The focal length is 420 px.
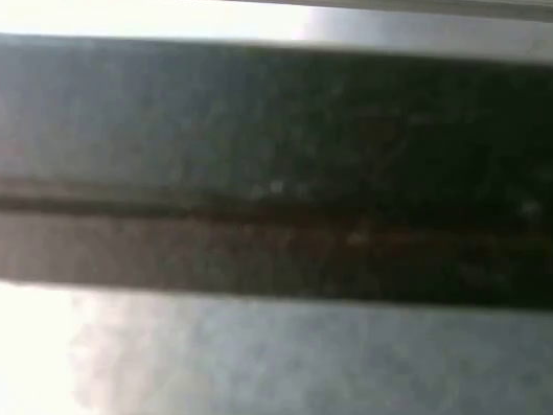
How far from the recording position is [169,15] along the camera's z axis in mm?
205

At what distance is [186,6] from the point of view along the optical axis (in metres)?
0.205

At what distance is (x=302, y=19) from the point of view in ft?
0.665

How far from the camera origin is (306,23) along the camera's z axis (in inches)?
7.96

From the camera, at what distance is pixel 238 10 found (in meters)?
0.204
